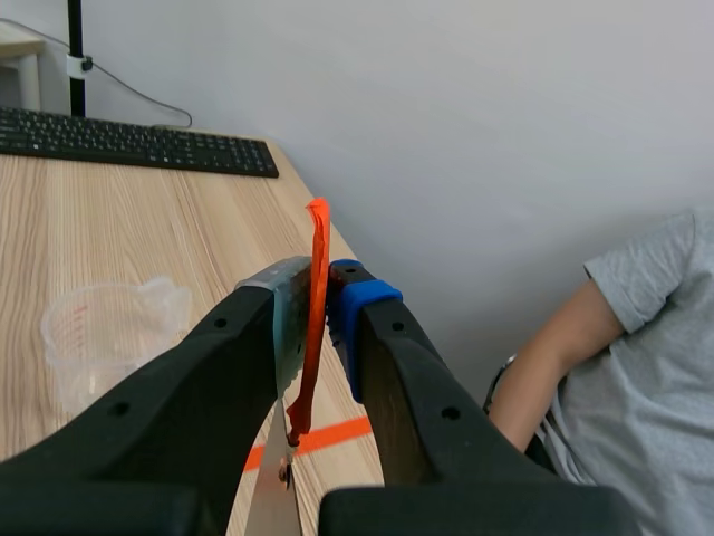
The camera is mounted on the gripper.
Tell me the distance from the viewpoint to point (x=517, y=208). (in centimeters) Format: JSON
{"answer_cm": 85.8}
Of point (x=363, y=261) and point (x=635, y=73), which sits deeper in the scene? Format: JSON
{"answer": "point (x=363, y=261)"}
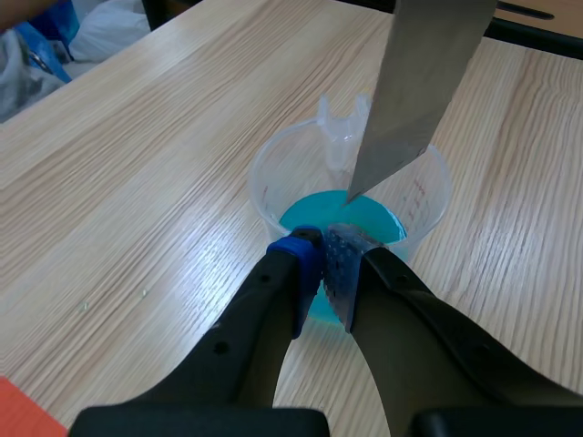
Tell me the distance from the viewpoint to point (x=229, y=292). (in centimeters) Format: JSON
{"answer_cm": 22.9}
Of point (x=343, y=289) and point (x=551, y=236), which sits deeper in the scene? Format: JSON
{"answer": "point (x=551, y=236)"}
